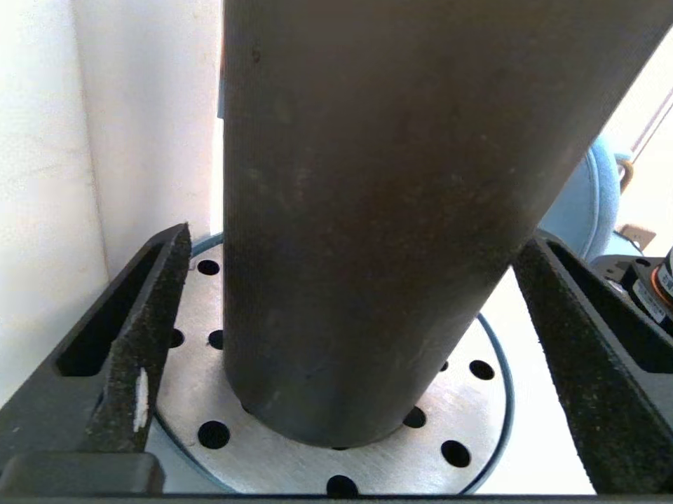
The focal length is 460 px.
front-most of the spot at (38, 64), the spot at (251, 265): spot at (38, 64)
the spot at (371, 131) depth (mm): 70
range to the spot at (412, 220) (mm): 79
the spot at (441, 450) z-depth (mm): 137
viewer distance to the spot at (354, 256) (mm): 85
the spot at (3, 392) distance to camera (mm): 94
